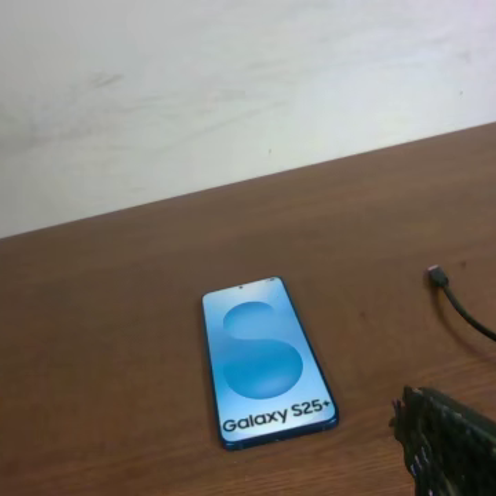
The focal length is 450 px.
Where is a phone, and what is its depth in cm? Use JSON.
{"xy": [273, 398], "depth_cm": 29.7}
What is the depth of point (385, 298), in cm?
36.2
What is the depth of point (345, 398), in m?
0.290
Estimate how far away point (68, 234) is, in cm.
60.3
